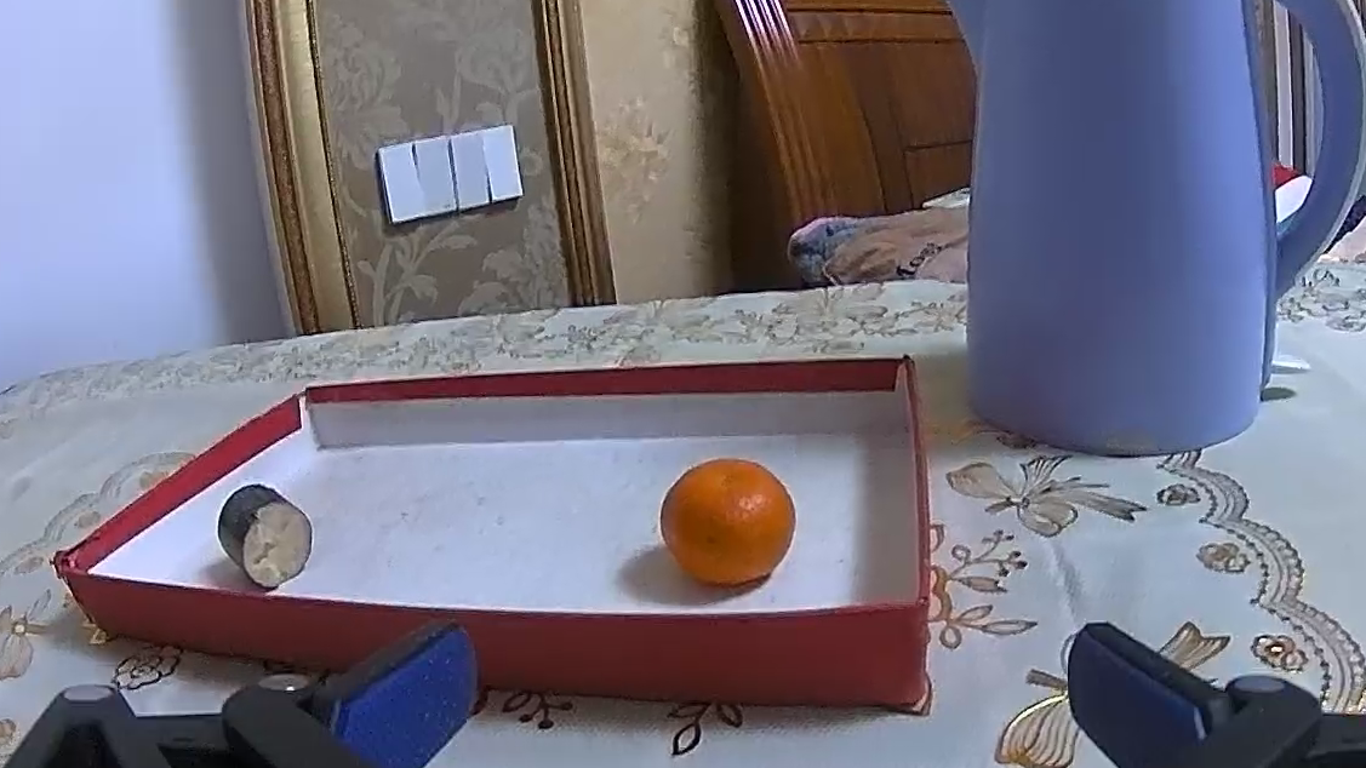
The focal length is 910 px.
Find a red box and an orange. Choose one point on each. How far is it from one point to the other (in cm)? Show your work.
Red box: pixel (490, 502), depth ≈ 37.9 cm
Orange: pixel (725, 513), depth ≈ 29.1 cm
Offset across the image ≈ 10.7 cm
Depth offset = 37.9 - 29.1 = 8.8 cm
Distance = sqrt(offset across the image^2 + depth offset^2) = sqrt(10.7^2 + 8.8^2) = 13.9 cm
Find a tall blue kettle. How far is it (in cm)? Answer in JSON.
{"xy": [1130, 262], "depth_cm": 35.7}
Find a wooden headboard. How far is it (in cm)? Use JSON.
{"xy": [853, 64], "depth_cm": 133.8}
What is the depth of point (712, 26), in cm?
126.9
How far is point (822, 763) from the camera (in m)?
0.224
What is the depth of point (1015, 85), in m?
0.368
